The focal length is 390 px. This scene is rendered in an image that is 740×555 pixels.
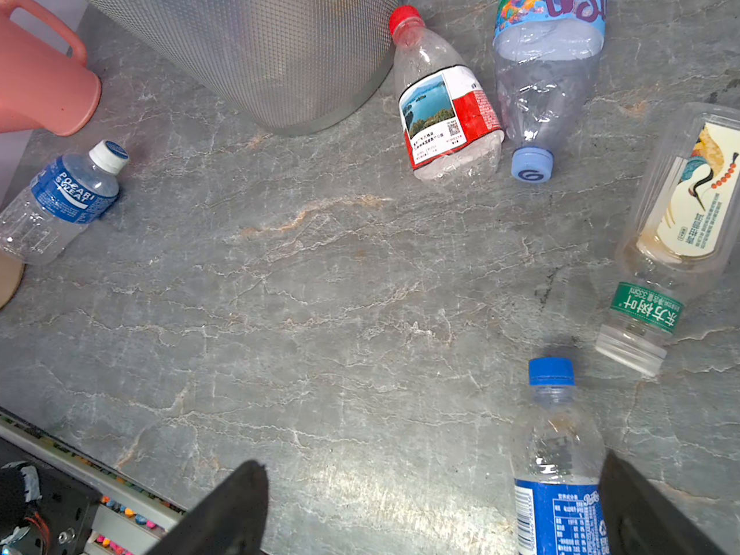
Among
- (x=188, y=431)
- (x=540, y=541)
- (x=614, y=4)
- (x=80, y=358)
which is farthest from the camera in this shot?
(x=80, y=358)

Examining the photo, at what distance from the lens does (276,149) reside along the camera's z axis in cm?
43.8

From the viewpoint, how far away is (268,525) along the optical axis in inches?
13.82

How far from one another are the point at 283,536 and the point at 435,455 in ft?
0.478

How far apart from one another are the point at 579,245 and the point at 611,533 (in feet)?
0.790

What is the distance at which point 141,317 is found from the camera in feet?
1.535

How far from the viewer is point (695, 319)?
24.1 cm

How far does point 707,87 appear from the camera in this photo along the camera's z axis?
0.264m

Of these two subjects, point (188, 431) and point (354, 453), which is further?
point (188, 431)

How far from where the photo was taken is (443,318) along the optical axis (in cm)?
32.0

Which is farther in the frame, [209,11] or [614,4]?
[614,4]

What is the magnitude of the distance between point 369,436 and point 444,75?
0.286m

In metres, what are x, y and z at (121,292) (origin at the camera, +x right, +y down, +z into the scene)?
(-0.275, 0.014, 0.490)

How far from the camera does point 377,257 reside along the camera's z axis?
1.175ft

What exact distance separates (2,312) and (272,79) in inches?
19.08

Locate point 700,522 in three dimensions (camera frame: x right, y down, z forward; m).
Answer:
(0.209, 0.145, 0.221)

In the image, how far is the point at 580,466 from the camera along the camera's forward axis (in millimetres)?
216

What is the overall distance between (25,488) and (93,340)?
0.455 ft

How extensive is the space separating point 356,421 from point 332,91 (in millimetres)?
279

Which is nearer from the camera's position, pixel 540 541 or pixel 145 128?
pixel 540 541

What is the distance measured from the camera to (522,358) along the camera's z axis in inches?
11.31

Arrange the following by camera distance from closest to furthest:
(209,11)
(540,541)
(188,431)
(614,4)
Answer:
(540,541) → (209,11) → (614,4) → (188,431)

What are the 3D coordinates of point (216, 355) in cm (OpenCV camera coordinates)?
(-14.6, 7.1, 41.3)
